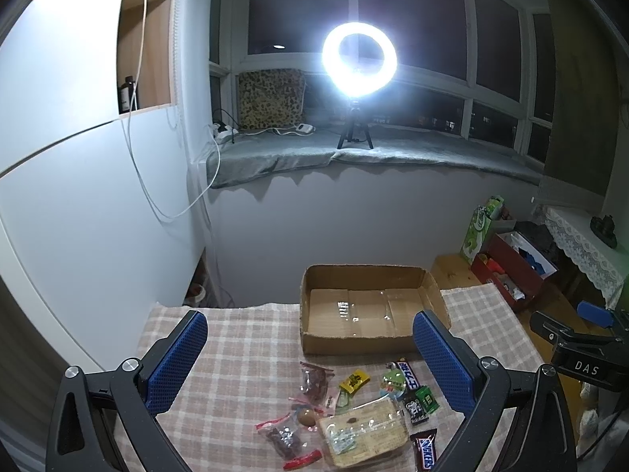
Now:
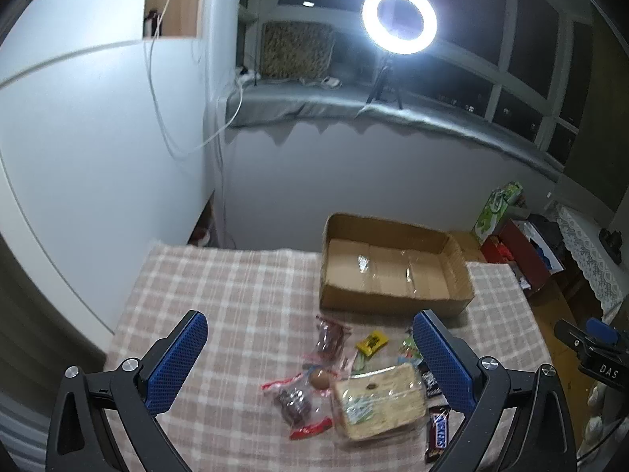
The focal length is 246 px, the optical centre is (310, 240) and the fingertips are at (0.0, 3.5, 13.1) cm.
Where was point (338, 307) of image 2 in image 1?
[321, 352]
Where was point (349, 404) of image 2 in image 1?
[332, 437]
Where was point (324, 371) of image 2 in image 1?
[311, 410]
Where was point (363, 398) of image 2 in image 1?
[344, 431]
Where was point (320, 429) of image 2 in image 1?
[310, 460]
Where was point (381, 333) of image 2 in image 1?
[362, 371]
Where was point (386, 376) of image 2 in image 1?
[365, 411]
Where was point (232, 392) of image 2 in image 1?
[230, 432]
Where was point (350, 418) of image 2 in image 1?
[334, 449]
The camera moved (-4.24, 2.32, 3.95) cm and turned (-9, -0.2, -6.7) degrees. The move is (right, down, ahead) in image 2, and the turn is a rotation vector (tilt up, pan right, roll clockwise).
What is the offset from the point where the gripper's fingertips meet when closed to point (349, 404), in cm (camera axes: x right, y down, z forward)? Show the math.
Match in image 1: (332, 437)
Lens distortion: too large to triangulate
Depth by eye ≈ 23.5 cm
Right of the camera ≈ 4.5 cm
Down from the camera ≈ 18.8 cm
From the fingertips = (right, down, depth) - fingertips = (4.5, 18.8, 23.5) - (0.0, 3.5, 13.1) = (4.5, 15.3, 10.4) cm
Would the fingertips close on that exact spot? no
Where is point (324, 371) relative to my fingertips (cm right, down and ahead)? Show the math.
Match in image 1: (311, 410)
Lens distortion: too large to triangulate
Depth by eye ≈ 29.0 cm
Right of the camera ≈ 1.8 cm
Down from the camera ≈ 17.1 cm
From the fingertips = (right, down, depth) - fingertips = (1.8, 17.1, 29.0) - (0.0, 3.5, 13.1) = (1.8, 13.6, 15.9) cm
Would the fingertips close on that exact spot? no
